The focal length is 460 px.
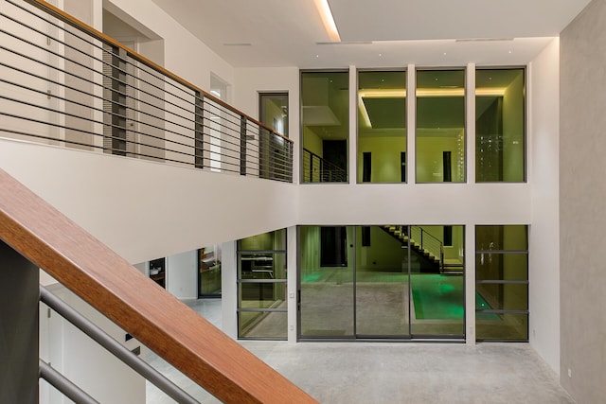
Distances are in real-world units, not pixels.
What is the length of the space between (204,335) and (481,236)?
10.9 metres

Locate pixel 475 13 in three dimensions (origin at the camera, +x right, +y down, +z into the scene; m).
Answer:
(2.64, -2.88, 7.08)

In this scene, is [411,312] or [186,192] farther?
[411,312]

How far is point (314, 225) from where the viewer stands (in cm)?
1090

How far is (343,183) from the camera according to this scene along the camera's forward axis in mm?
10828

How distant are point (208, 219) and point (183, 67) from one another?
146 inches

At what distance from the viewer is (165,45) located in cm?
751

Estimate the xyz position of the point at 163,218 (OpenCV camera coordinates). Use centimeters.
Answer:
(-139, 16, 460)

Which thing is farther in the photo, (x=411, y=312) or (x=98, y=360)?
(x=411, y=312)

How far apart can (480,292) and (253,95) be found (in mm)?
6927

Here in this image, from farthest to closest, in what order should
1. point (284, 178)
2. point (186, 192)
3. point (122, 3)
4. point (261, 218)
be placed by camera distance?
point (284, 178) → point (261, 218) → point (122, 3) → point (186, 192)

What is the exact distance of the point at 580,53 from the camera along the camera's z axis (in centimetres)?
734

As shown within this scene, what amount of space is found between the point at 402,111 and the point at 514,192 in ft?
10.2

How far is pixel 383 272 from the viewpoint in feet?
35.7

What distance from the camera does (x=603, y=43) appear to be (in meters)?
6.56

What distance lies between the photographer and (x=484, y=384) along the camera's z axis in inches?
322

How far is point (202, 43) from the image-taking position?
895 cm

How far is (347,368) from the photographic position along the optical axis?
9.09 meters

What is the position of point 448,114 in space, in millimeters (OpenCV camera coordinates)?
(3373, -2044, 10750)

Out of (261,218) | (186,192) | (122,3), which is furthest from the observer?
(261,218)

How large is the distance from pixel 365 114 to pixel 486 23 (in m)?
3.83

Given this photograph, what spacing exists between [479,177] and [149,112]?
731cm

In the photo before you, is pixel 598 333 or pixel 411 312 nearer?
pixel 598 333
